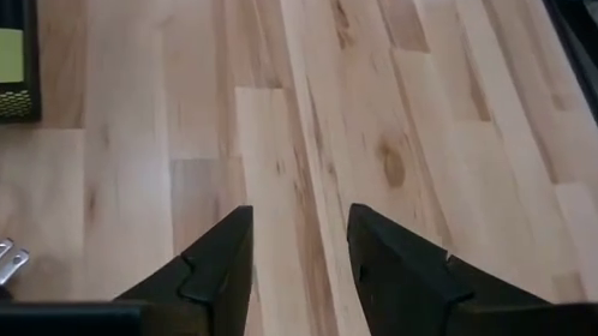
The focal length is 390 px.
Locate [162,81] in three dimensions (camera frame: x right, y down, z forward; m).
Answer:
(-0.084, -0.053, 0.231)

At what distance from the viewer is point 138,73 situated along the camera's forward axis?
226mm

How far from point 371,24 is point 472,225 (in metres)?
0.174

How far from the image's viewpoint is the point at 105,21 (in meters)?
0.229

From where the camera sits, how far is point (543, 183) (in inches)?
13.14

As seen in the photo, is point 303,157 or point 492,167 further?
point 492,167

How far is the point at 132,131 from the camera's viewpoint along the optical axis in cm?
21.4

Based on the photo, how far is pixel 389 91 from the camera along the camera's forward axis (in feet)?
0.989

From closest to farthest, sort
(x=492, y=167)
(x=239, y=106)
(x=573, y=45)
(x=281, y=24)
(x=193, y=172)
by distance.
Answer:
(x=193, y=172), (x=239, y=106), (x=281, y=24), (x=492, y=167), (x=573, y=45)

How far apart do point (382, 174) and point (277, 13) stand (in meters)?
0.140

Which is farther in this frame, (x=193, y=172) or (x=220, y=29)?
(x=220, y=29)

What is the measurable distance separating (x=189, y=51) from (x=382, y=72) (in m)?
0.149

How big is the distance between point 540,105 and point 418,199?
0.612 feet

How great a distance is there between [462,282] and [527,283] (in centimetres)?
26.8

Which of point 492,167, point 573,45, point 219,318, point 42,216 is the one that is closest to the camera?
point 219,318

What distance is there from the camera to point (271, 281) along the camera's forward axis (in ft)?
0.709

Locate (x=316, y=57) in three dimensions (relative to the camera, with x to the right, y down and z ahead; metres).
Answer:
(0.012, -0.082, 0.285)

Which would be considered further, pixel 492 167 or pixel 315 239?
pixel 492 167

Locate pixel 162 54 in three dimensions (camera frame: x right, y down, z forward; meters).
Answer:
(-0.086, -0.071, 0.237)

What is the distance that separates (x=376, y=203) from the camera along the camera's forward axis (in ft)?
0.859

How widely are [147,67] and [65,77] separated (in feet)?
0.150

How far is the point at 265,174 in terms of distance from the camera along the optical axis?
0.778ft

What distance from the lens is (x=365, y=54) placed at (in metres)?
0.306
